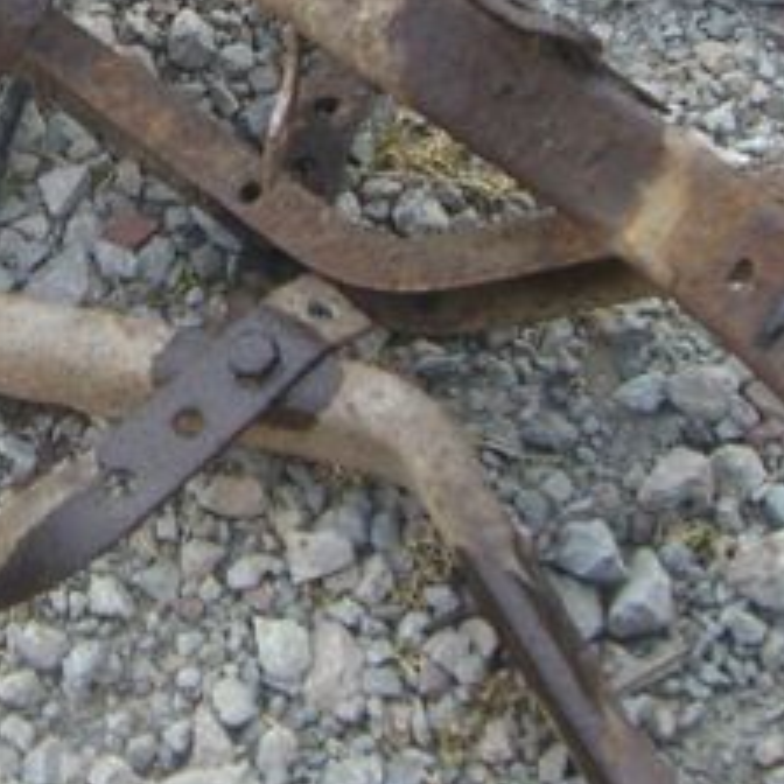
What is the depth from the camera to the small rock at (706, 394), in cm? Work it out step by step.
Opposite edges: (665, 389), (738, 389)
Real span across the view ~ 3.5 cm
Span in the image = 738 - 665 = 73 px
Focal length ~ 2460 px
Depth = focal length * real span / span in the image = 2460 * 3.5 / 73 = 117.9 cm
